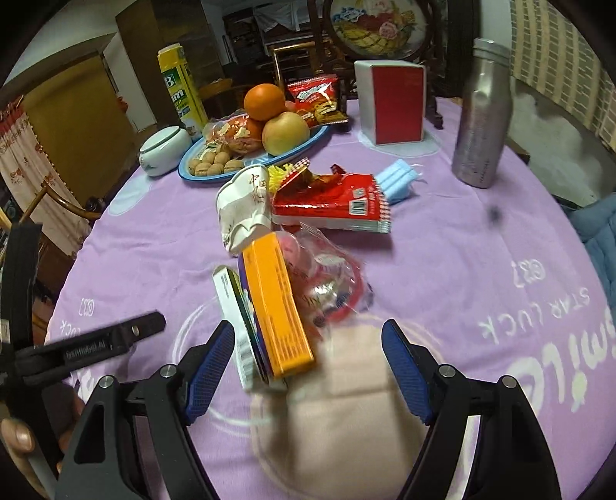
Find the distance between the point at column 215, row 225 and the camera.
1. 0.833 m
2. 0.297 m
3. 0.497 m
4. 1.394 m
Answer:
2
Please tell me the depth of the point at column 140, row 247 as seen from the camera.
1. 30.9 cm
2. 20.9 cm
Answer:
1
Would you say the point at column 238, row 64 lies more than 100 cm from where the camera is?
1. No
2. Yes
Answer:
2
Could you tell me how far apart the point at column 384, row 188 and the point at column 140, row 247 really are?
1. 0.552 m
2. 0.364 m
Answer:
2
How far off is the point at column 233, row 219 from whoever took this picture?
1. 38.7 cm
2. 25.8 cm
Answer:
2
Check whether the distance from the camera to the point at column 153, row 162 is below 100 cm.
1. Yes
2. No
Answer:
1
